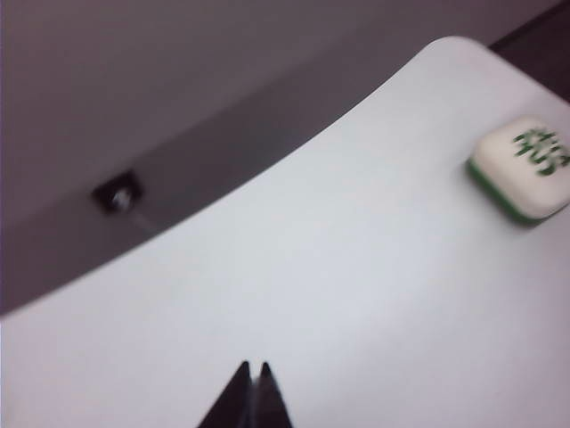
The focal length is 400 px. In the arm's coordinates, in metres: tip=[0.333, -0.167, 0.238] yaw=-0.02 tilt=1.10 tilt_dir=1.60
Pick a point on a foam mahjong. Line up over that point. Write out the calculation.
Foam mahjong: at (525, 168)
Where the gripper would land: below the picture
Offset right in the picture: about 0.222 m
Offset up in the picture: about 0.253 m
Picture right, in the arm's axes = (cos(yaw), sin(yaw)) = (cos(-0.02), sin(-0.02)) = (1.000, -0.020)
Picture up, in the arm's axes = (-sin(yaw), cos(yaw)) = (0.020, 1.000)
Move = offset right * picture right + offset up * picture up = 0.222 * (1.000, -0.020) + 0.253 * (0.020, 1.000) = (0.227, 0.249) m
Target = tip + move = (0.333, -0.167) + (0.227, 0.249) = (0.560, 0.082) m
Distance to move = sqrt(0.227^2 + 0.249^2) = 0.337 m
Already lined up (within 0.02 m)? 0.337 >= 0.02, so no
